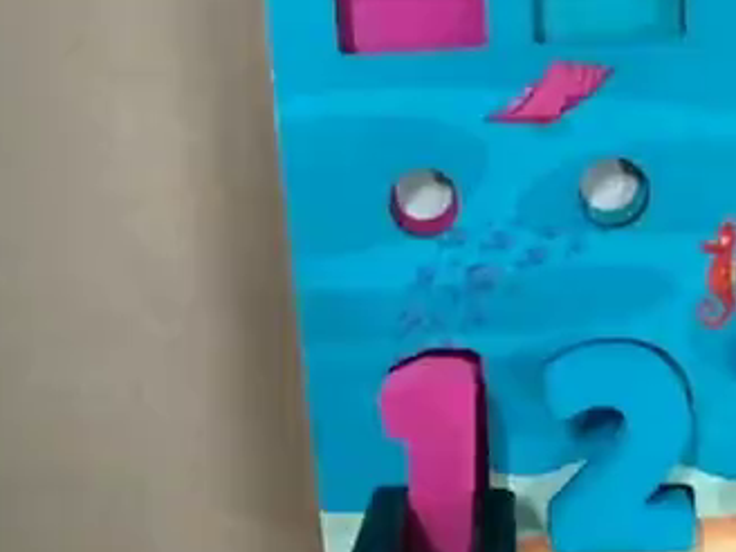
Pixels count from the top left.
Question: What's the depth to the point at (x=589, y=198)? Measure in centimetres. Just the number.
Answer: 14.8

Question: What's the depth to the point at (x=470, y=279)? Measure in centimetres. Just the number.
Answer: 15.3

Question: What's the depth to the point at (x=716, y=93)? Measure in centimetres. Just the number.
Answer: 13.8

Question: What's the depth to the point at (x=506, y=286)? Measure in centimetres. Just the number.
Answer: 15.2

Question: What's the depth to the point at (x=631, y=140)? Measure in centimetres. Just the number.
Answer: 14.2

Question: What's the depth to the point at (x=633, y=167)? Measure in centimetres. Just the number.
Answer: 14.5

